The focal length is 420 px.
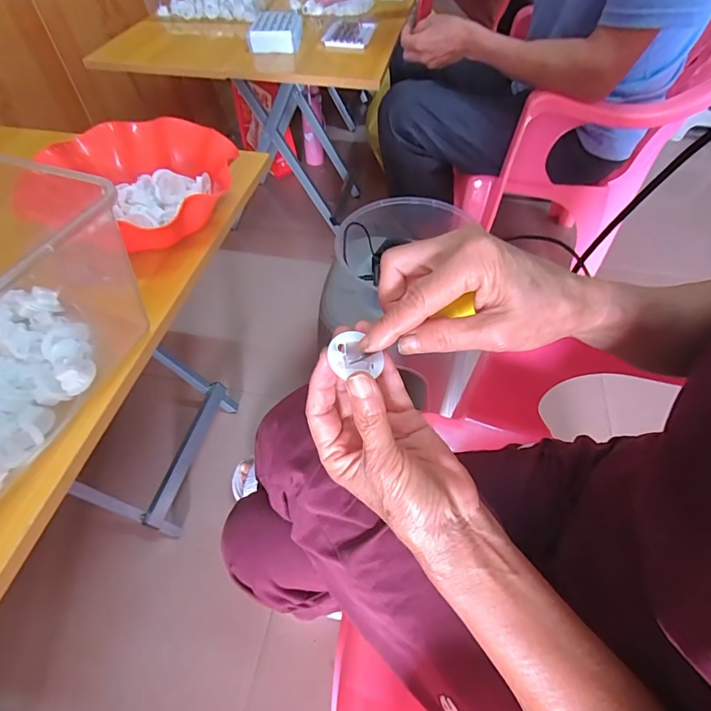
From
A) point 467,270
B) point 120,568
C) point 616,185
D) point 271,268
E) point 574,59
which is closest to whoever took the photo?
point 467,270

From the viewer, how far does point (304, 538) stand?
32.2cm

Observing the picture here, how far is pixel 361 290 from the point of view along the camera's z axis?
0.71 meters

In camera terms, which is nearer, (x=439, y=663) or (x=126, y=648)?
(x=439, y=663)

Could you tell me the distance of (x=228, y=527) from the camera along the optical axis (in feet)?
1.22

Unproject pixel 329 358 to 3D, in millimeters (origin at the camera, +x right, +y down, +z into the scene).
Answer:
(-15, 2, 235)

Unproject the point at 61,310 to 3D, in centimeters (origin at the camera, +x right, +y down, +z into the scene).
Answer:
(-28.9, -4.4, 40.9)

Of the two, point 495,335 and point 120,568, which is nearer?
point 495,335

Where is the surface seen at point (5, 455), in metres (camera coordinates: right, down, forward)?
(-0.260, 0.074, 0.309)

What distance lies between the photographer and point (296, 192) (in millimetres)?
1474

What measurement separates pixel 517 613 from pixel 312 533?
0.15 meters

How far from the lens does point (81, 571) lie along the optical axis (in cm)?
72.5

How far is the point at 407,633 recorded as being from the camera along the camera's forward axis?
29.3 cm

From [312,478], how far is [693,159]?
2.17m

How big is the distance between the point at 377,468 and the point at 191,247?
37.5cm

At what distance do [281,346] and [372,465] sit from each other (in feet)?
2.78

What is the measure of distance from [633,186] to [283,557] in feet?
3.38

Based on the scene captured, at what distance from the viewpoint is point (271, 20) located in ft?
2.79

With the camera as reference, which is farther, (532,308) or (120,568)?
(120,568)

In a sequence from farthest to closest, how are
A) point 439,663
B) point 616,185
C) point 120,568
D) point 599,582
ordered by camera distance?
point 616,185, point 120,568, point 599,582, point 439,663

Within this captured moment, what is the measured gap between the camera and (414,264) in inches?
9.33

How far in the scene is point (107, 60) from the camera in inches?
32.64
